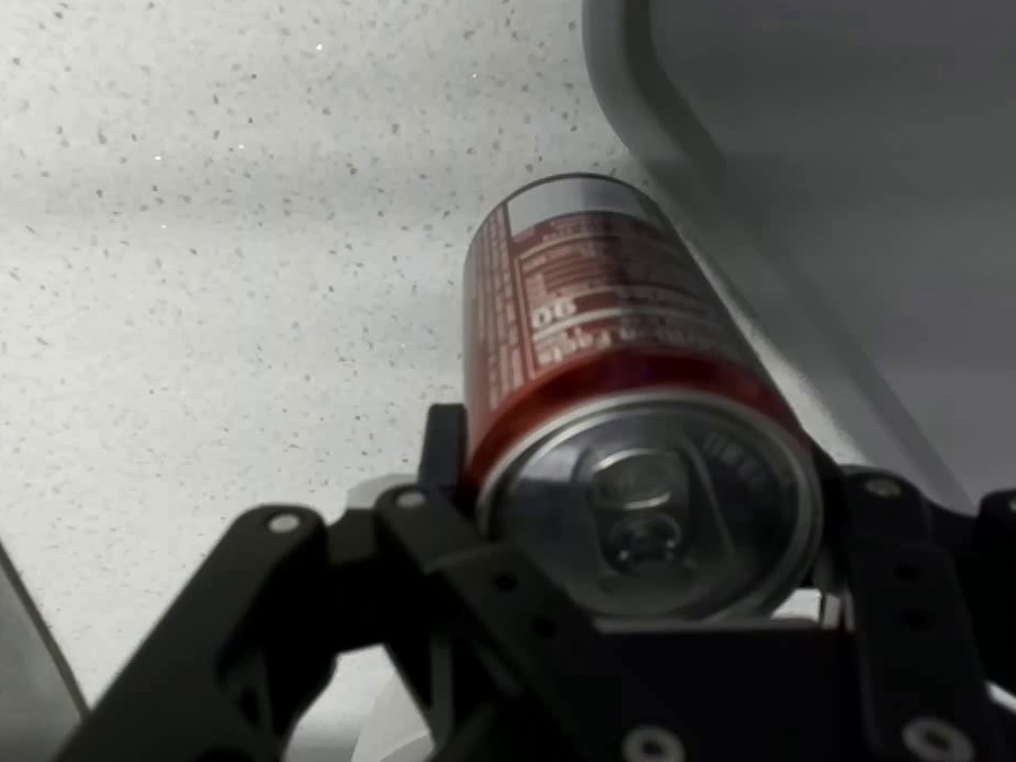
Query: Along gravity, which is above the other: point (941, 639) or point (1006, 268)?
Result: point (941, 639)
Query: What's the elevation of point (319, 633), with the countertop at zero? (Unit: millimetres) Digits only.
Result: 177
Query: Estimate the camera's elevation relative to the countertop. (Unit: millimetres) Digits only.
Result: 249
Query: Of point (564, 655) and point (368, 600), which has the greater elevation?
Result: point (564, 655)
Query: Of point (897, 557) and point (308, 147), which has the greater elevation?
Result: point (897, 557)
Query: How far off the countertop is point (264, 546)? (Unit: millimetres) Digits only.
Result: 174
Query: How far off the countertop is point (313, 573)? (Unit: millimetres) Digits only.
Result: 174
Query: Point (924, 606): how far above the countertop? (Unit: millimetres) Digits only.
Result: 192
